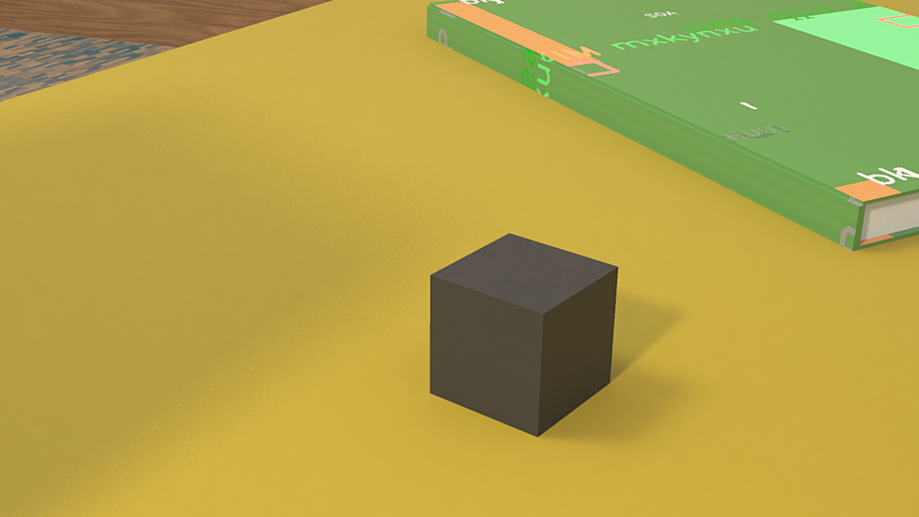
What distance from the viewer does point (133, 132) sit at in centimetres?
35.1

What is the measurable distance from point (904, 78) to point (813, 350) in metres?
0.155

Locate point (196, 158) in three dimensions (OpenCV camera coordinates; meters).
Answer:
(-0.069, -0.026, 0.333)

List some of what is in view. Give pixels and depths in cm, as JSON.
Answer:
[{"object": "block", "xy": [522, 332], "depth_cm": 20.8}]

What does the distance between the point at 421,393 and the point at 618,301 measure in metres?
0.054

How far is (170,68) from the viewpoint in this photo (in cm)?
40.8

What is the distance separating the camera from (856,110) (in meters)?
0.340

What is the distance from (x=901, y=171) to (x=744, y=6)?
0.531 feet

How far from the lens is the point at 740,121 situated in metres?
0.329

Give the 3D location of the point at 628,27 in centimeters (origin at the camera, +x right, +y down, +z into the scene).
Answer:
(5.5, -7.5, 41.6)

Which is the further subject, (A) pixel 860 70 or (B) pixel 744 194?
(A) pixel 860 70

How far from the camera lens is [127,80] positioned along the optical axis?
0.396 metres

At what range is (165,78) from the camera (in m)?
0.398

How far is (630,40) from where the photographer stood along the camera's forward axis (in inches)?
15.80

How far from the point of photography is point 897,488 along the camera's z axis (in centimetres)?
20.1

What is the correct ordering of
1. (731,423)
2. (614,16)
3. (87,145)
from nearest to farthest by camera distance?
(731,423) → (87,145) → (614,16)

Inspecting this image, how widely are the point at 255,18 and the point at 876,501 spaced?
2993 millimetres

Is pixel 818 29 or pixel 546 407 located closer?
pixel 546 407
